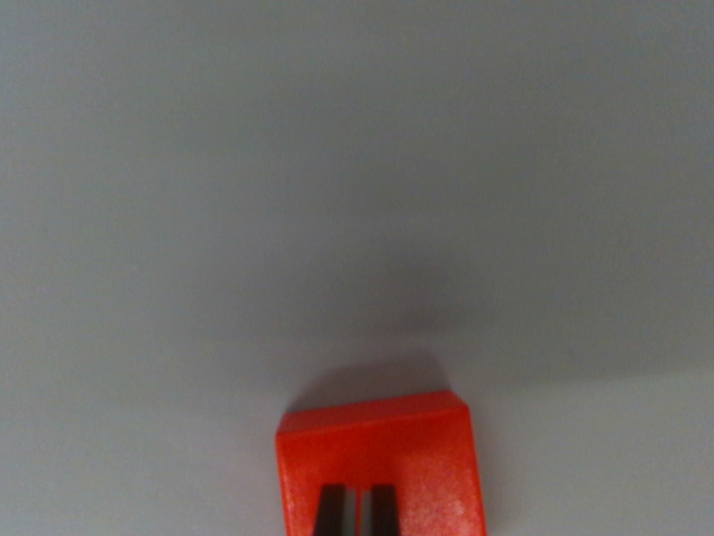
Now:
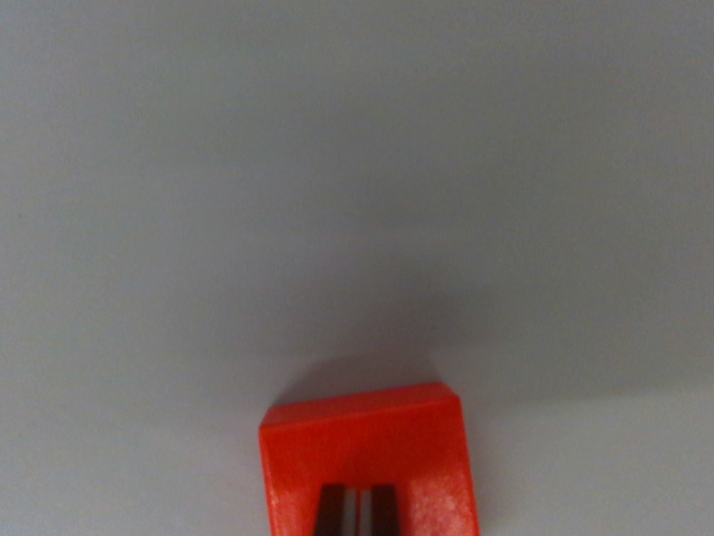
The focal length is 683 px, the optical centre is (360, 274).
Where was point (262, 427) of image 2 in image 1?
[278, 434]
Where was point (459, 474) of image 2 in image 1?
[468, 480]
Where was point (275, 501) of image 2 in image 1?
[291, 505]
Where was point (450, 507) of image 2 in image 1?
[459, 512]
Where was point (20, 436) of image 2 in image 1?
[45, 441]
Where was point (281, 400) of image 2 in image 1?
[295, 407]
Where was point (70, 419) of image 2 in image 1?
[92, 425]
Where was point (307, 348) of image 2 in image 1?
[320, 357]
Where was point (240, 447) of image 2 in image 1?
[256, 452]
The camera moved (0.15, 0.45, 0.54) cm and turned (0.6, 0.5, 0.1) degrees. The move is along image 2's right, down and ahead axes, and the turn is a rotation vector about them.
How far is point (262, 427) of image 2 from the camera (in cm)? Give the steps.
In image 1: (278, 434)
Lens distortion: small
With the camera's turn undone = (278, 434) rotated by (-0.6, -0.5, -0.1) degrees = (272, 442)
Parallax in y = 442 - 427 = 15 px
Pixels from centre = 442 - 274 = 168 px
Depth = (focal length * move down - pixels from centre * move ahead) / parallax = (683 * 0.45 - 168 * 0.54) / 15 = (307.35 - 90.72) / 15 = 216.63 / 15 = 14.4 cm
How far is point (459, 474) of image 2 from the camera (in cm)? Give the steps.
In image 1: (468, 480)
Lens distortion: small
With the camera's turn undone = (468, 480) rotated by (-0.6, -0.5, -0.1) degrees = (463, 487)
Parallax in y = 487 - 474 = 13 px
Pixels from centre = 487 - 274 = 213 px
Depth = (focal length * move down - pixels from centre * move ahead) / parallax = (683 * 0.45 - 213 * 0.54) / 13 = (307.35 - 115.02) / 13 = 192.33 / 13 = 14.8 cm
